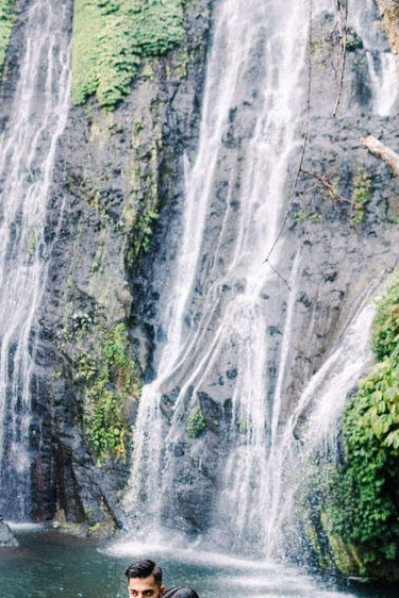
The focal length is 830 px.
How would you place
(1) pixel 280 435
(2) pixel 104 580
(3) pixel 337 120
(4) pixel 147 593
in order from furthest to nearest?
(3) pixel 337 120
(1) pixel 280 435
(2) pixel 104 580
(4) pixel 147 593

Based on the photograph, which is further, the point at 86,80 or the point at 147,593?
the point at 86,80

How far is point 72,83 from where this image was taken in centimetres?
1777

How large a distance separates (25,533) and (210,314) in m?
4.94

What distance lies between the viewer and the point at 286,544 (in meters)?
11.7

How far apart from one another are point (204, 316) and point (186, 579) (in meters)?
5.48

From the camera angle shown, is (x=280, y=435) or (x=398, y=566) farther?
(x=280, y=435)

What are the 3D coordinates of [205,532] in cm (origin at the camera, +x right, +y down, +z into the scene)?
(10, 355, 1242)

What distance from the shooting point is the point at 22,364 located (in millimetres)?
14938

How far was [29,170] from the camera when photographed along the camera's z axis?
55.3 ft

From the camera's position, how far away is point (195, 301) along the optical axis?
15299 mm

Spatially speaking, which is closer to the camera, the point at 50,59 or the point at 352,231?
the point at 352,231

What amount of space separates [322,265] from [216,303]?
2.00 metres

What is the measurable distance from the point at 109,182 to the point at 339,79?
1232 centimetres

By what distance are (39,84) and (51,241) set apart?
4.16m

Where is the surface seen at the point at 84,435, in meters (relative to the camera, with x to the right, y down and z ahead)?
(-1.99, 2.37, 14.13)

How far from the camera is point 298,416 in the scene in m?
12.0

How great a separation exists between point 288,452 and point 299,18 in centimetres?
990

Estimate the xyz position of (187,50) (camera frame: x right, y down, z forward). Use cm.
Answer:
(-26, -510, 1754)

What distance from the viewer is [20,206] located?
16511mm

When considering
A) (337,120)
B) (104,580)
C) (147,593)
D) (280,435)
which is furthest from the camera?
(337,120)

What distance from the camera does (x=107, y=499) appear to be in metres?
13.5

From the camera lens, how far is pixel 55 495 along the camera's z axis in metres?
14.2
